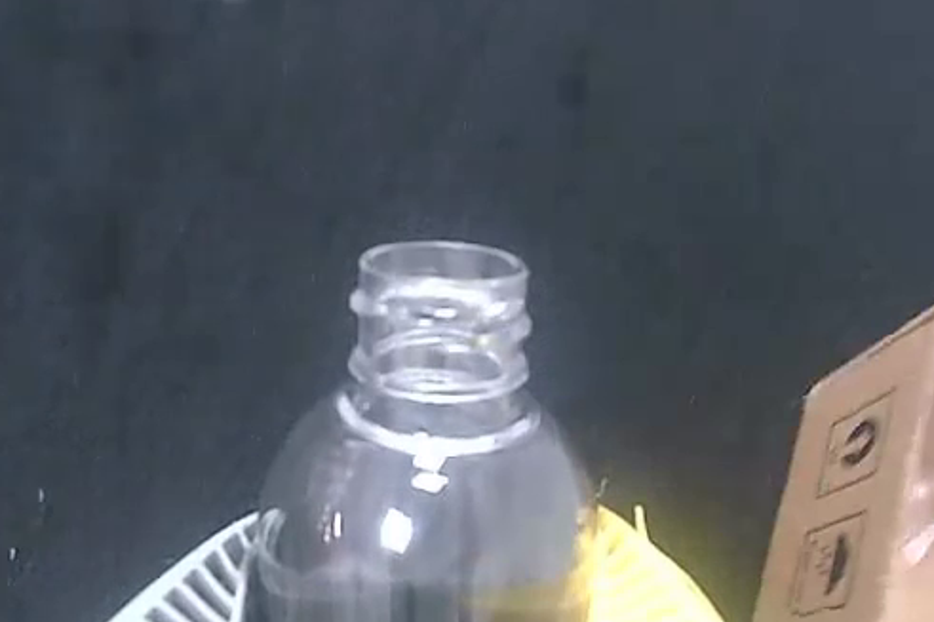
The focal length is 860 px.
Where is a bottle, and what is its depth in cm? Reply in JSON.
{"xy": [423, 560], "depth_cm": 9.8}
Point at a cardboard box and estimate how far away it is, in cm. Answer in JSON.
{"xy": [931, 402], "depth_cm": 18.6}
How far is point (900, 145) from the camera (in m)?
0.296
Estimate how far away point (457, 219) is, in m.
0.247
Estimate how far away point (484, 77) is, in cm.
26.8
